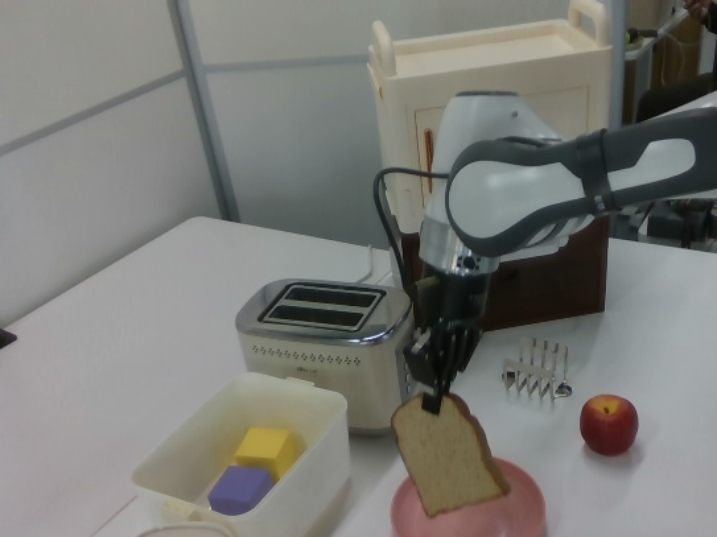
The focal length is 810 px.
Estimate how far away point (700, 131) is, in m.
0.60
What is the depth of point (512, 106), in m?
0.78
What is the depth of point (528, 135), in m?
0.77
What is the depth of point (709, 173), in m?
0.60
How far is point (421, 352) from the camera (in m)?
0.85
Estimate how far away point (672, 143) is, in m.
0.61
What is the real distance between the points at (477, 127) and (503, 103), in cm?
3.4
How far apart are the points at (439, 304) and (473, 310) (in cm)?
3.8
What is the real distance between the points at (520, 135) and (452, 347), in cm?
24.4
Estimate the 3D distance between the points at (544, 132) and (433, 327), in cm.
23.4
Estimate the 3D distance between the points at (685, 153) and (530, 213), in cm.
13.2
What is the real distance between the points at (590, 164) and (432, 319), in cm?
28.3
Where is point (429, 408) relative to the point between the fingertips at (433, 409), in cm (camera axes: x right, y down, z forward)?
-0.5, -0.4, -2.1
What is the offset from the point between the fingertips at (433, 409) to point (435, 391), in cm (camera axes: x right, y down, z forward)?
0.1, -2.4, -2.7
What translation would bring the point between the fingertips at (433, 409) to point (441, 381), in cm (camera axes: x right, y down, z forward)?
0.8, -3.5, -3.3
